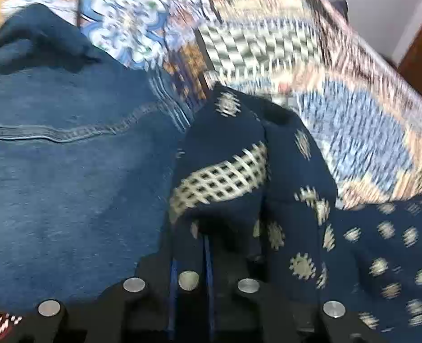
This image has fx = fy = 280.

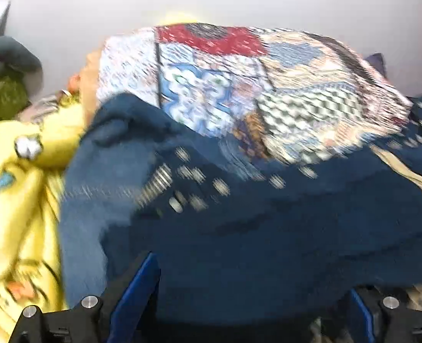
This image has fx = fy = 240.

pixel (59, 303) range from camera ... 16 centimeters.
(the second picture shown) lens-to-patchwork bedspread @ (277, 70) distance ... 40 centimeters.
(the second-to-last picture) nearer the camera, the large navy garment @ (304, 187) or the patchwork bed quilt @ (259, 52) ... The large navy garment.
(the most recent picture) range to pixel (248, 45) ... 44 centimeters.
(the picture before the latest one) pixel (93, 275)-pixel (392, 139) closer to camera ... Pixel (93, 275).
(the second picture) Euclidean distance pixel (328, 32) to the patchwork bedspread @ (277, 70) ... 104 centimeters.
